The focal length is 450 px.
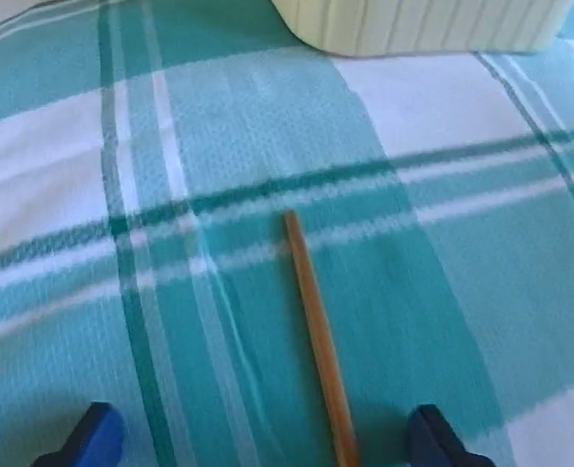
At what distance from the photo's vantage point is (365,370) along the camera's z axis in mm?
126

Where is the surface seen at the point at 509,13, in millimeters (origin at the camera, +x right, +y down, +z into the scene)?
(110, -112, 186)

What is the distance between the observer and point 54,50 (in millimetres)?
193

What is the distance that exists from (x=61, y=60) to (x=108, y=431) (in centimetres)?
17.5

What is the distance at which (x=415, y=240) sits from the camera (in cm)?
15.0

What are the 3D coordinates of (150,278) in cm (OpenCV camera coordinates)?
(-4.2, 1.3, 13.5)

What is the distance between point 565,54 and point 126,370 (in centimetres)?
28.9

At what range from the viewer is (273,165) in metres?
0.161

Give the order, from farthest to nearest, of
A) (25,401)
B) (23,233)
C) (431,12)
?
1. (431,12)
2. (23,233)
3. (25,401)

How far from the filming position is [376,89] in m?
0.186

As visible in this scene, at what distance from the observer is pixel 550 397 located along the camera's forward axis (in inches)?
4.90

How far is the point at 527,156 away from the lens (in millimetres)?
176

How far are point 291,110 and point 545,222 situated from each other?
0.110 m

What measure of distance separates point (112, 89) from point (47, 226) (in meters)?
0.070

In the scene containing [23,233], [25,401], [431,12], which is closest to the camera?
[25,401]

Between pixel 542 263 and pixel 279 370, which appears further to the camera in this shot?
pixel 542 263

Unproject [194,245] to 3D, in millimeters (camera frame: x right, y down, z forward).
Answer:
(-30, 4, 142)

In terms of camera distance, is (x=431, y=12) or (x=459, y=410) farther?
(x=431, y=12)

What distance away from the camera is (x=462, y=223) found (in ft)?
0.508

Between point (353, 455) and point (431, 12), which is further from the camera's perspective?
point (431, 12)

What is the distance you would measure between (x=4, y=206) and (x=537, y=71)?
26.2 cm

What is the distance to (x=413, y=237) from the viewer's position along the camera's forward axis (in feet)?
0.493

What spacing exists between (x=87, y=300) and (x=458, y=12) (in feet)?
0.640
